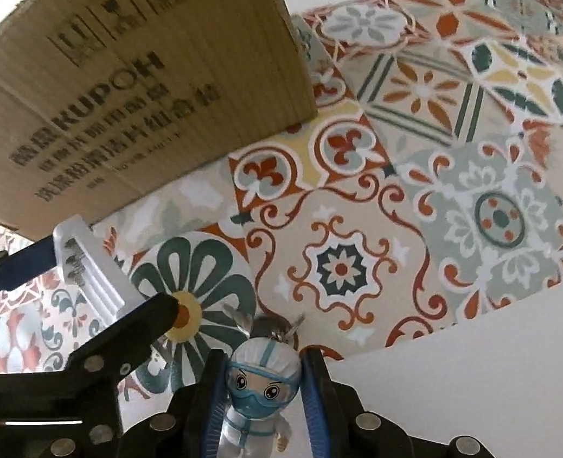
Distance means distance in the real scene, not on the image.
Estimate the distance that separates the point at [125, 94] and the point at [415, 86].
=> 175mm
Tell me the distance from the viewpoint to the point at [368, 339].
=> 145mm
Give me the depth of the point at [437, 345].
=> 135mm
